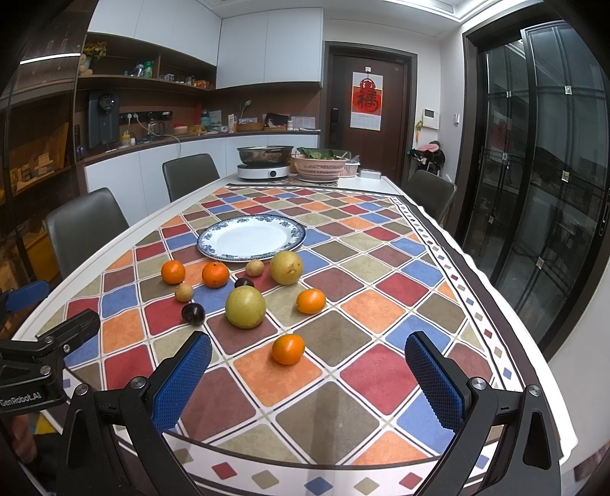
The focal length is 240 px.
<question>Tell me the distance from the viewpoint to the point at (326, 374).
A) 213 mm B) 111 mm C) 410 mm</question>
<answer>A)</answer>
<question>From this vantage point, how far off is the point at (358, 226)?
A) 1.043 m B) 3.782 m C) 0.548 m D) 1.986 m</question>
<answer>C)</answer>
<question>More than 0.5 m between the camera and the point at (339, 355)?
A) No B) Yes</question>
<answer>A)</answer>
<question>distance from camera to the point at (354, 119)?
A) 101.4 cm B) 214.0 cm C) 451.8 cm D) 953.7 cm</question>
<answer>B)</answer>
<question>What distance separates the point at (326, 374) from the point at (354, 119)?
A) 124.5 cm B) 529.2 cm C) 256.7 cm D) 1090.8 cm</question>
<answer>C)</answer>
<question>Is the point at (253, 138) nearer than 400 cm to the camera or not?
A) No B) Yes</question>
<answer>B)</answer>
